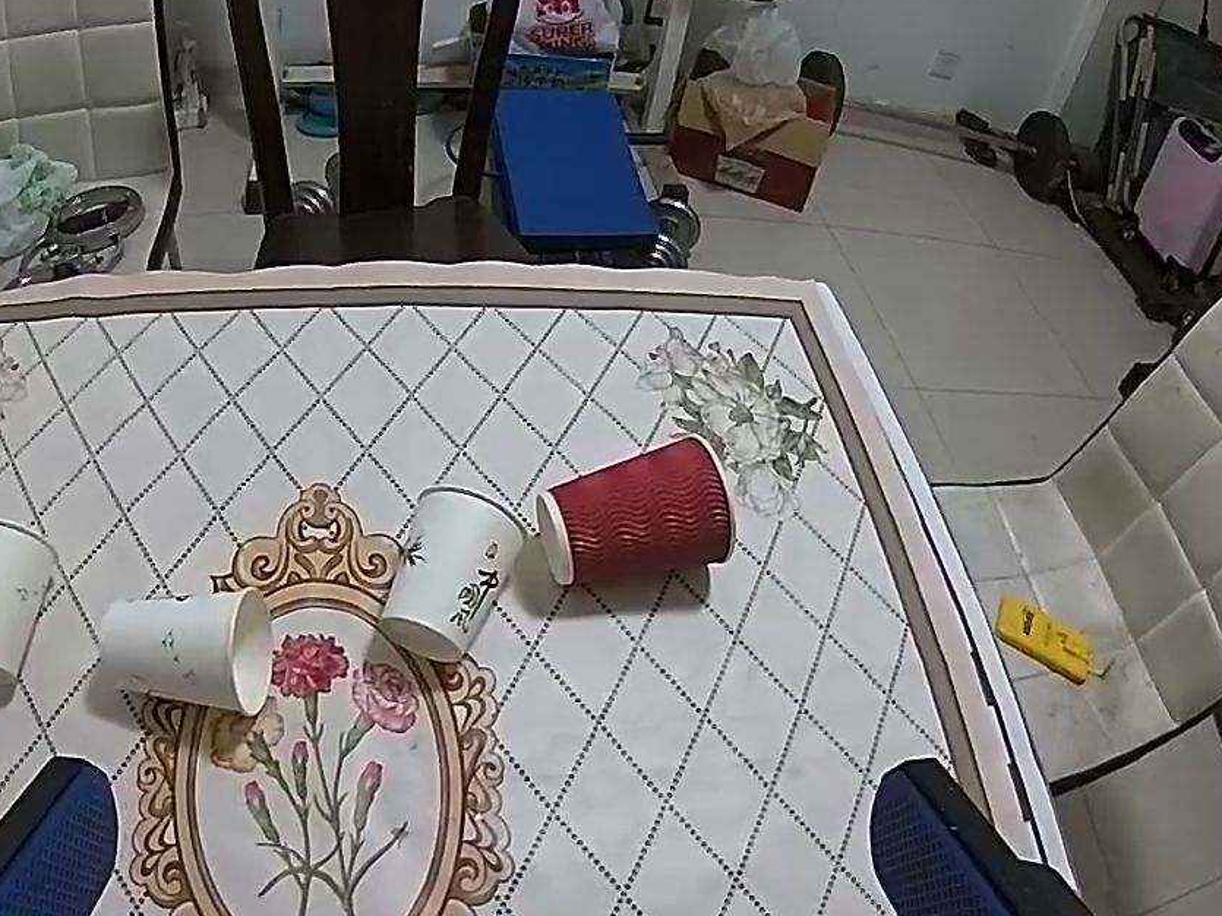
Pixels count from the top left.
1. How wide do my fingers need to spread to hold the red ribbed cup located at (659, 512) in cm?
7.4 cm
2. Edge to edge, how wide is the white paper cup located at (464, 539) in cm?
6.1 cm
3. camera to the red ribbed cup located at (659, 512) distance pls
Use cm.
54.5 cm
